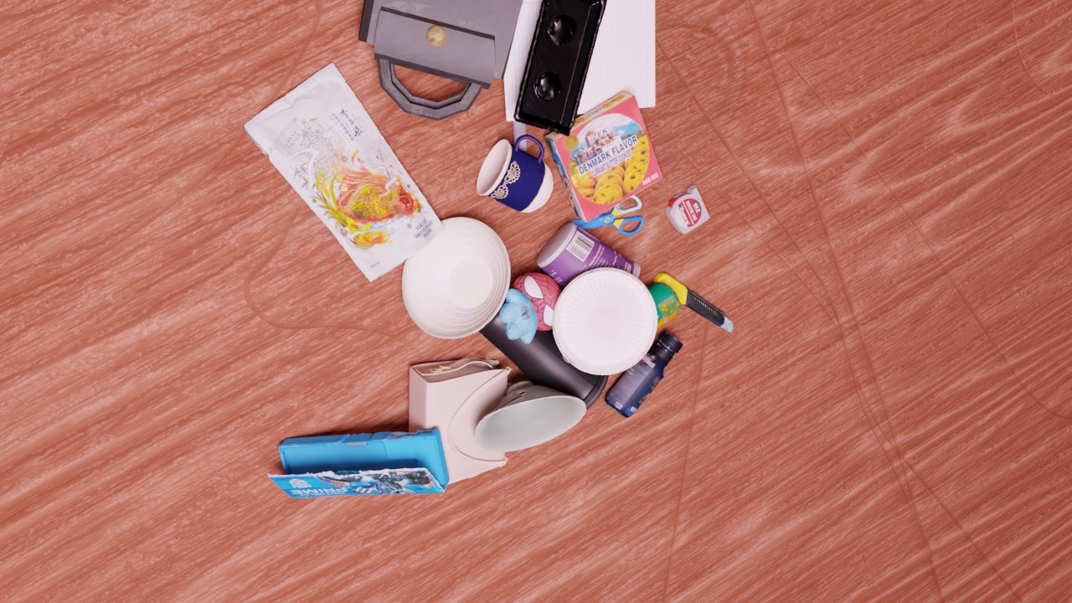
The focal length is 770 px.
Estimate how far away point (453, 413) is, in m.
1.149
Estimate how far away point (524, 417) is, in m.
1.122
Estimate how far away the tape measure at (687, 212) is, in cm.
124.6
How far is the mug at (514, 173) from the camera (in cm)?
110.3
